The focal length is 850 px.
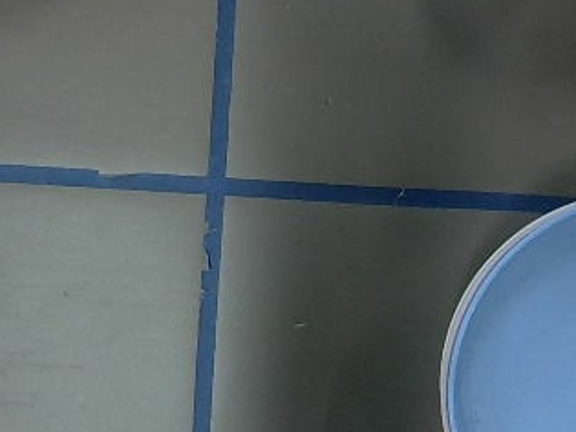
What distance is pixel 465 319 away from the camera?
0.440m

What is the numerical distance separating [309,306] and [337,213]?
0.054 metres

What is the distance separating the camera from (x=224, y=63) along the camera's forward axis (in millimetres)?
460

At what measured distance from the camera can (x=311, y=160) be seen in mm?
466

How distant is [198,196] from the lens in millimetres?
465

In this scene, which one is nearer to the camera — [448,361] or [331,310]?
[448,361]

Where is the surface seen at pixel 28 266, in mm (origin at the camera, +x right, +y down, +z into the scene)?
(-144, 28, 466)

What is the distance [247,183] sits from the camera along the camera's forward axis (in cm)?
46.6

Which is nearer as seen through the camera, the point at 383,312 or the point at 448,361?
the point at 448,361

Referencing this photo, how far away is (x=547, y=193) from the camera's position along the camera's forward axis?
47.1 cm

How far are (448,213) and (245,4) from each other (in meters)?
0.159

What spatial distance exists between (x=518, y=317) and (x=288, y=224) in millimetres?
136

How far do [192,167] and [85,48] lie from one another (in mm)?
87

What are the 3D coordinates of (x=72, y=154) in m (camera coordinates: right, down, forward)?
(-0.118, -0.034, 0.462)

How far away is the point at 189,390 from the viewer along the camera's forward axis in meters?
0.474

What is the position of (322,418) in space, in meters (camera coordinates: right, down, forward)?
(0.020, 0.114, 0.477)

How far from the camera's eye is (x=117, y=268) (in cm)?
46.7

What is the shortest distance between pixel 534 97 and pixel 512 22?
42mm

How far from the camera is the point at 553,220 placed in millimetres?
434

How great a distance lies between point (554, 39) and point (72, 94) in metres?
0.264
